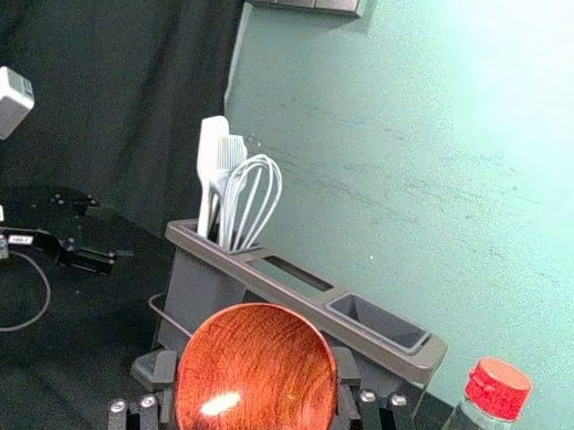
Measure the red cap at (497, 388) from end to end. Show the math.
True span ≈ 3.2 cm
Opposite edges: (485, 412), (509, 365)
Span in pixels = sqrt((509 - 485)^2 + (412 - 365)^2) = 53 px
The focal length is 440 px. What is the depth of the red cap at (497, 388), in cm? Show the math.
Depth = focal length * true span / span in pixels = 440 * 3.2 / 53 = 26.6 cm
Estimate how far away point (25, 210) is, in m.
0.432
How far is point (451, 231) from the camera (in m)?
0.754
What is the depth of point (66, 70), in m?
0.822
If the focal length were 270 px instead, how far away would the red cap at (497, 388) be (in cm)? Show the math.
Depth = focal length * true span / span in pixels = 270 * 3.2 / 53 = 16.3 cm
